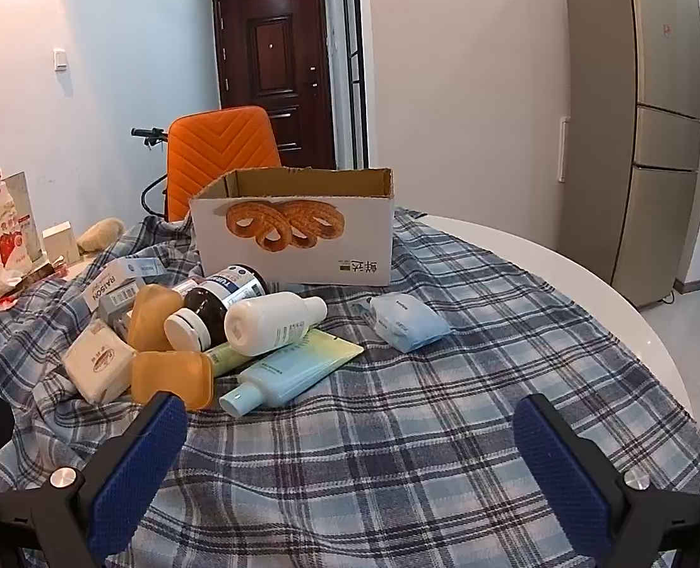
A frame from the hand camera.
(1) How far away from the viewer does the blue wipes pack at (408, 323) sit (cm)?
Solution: approx. 29.0 cm
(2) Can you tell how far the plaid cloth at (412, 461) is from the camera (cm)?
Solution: approx. 20.2 cm
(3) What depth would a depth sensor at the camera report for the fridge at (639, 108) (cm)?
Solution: approx. 105.4 cm
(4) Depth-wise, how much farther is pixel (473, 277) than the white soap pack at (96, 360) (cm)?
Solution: approx. 14.6 cm
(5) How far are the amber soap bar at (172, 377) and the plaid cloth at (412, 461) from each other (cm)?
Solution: approx. 16.3 cm
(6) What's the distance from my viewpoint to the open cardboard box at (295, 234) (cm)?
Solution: approx. 36.9 cm
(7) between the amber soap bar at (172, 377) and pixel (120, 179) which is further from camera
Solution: pixel (120, 179)
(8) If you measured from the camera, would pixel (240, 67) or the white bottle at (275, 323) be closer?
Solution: the white bottle at (275, 323)
